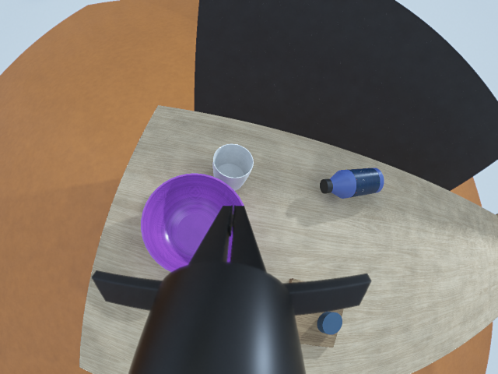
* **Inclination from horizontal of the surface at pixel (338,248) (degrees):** 0
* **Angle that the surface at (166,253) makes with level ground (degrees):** 56
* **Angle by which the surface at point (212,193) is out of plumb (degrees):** 31
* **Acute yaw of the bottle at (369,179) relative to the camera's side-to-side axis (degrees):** 11
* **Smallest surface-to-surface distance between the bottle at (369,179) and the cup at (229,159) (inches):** 6
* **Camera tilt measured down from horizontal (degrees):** 62
